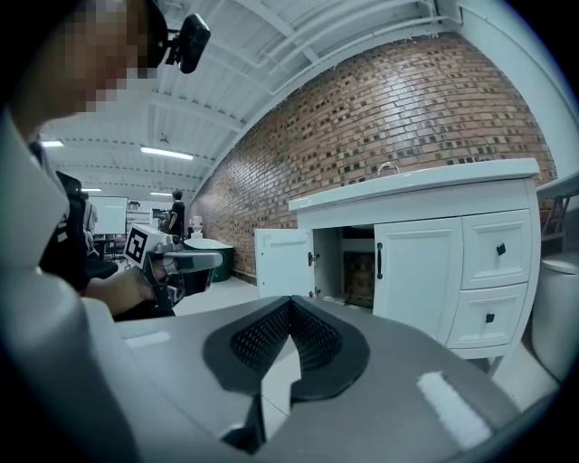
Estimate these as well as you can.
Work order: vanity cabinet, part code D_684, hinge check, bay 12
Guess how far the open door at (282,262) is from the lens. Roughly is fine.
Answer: 49 centimeters
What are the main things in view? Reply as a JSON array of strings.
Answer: ["white cabinet with doors and drawers", "brick wall", "person with blurred face", "black gripper fingers", "hand-held device with a black-and-white marker", "ceiling lights", "faucet", "dark green bin-like object"]
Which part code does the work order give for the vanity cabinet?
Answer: D_684
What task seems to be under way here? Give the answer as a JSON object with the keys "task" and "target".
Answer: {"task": "opening or closing a cabinet door with a hand-held gripper", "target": "white cabinet"}
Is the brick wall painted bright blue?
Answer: No, it's brownish-red.
